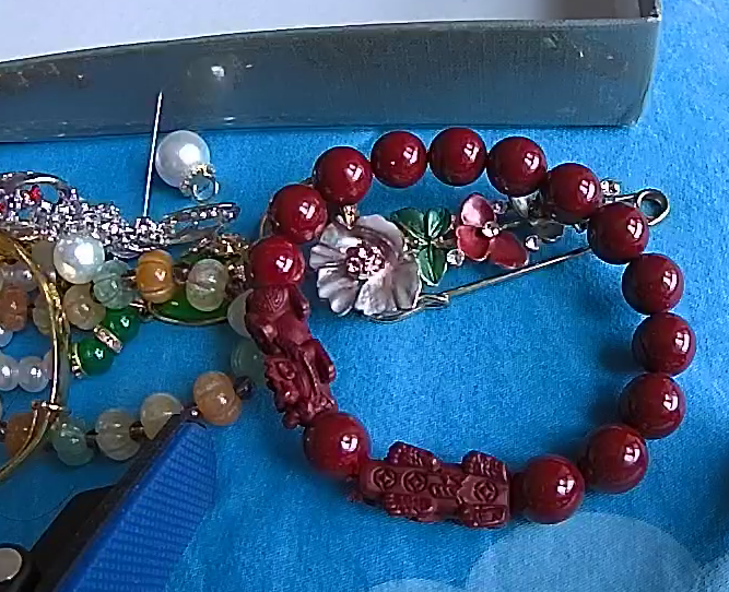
Prompt: Compared with the spot at <18, 126>, is the spot at <654, 493> farther from the camera?
Response: No

Prompt: More than 10 centimeters between the camera and the spot at <596, 11>?
Response: Yes

Prompt: The spot at <384, 70> nearer to the lens than the spot at <72, 520>?
Response: No

Prompt: From where this photo was taken, how far away is the spot at <627, 507> (centimeters)? Round it.
Response: 10 centimeters

